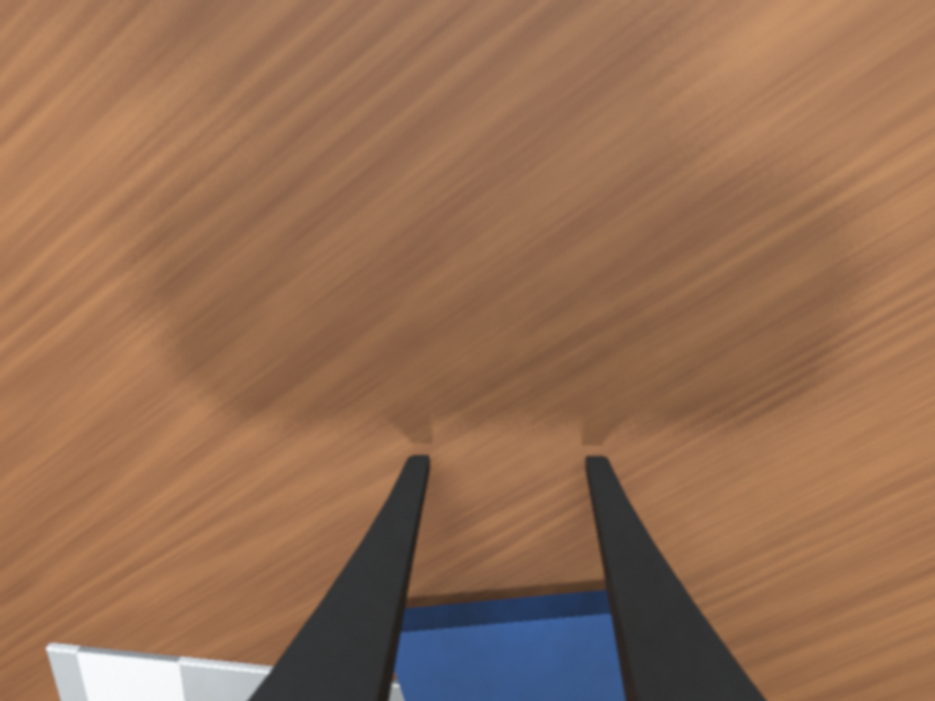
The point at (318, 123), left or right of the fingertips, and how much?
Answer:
left by 37 millimeters
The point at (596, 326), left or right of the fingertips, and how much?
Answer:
right by 20 millimeters
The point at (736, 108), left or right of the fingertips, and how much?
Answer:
right by 44 millimeters
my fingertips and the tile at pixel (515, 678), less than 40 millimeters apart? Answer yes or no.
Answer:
no
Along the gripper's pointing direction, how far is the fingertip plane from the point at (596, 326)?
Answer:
8 millimeters
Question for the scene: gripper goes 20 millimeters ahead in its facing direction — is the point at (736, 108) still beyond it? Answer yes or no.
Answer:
no
